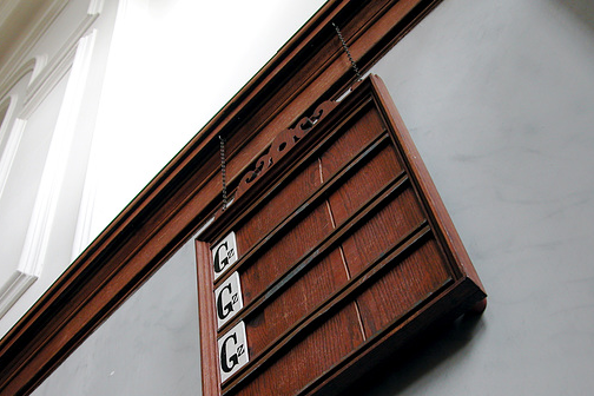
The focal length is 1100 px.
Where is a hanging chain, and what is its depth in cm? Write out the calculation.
Position in the image: (223, 172)
Edge pixels: (219, 134), (225, 208)
Size in pixels = √((225 - 219)² + (208 - 134)²) = 74 px
Actual size ≈ 15.4 cm
Depth = focal length · actual size / size in pixels = 1100 · 15.4 / 74 = 228.9 cm
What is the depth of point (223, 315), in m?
1.98
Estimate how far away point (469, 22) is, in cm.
204.8
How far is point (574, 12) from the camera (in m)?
1.84
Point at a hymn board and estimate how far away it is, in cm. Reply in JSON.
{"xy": [321, 275], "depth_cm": 182.7}
